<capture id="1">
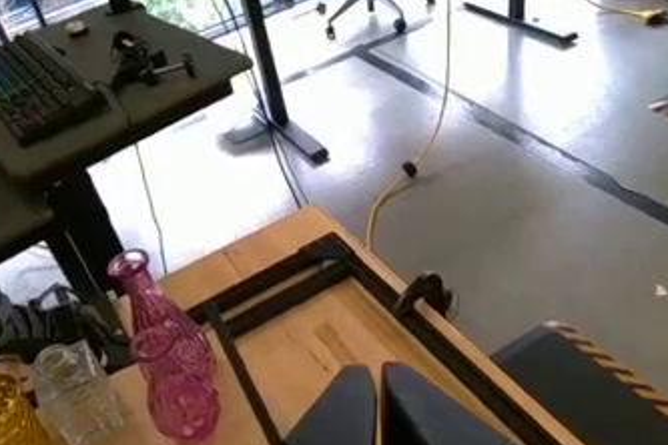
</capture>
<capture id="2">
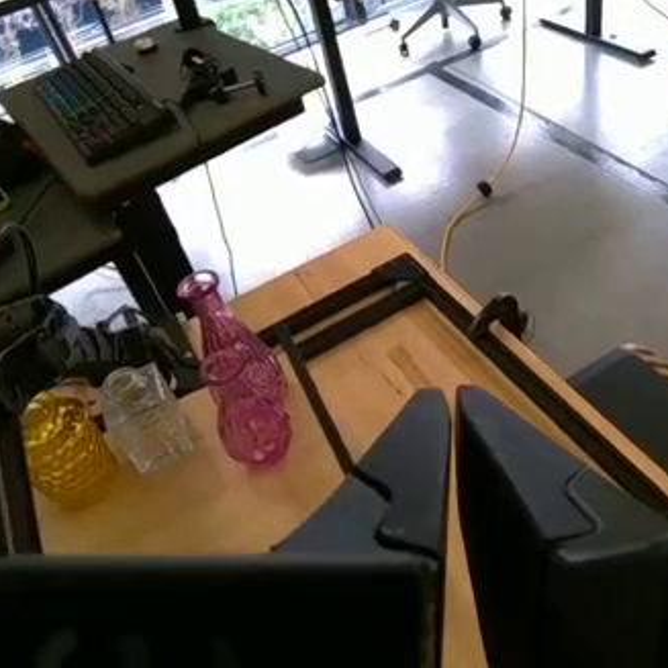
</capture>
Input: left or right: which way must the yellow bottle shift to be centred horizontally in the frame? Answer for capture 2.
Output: right
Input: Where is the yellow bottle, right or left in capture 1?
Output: left
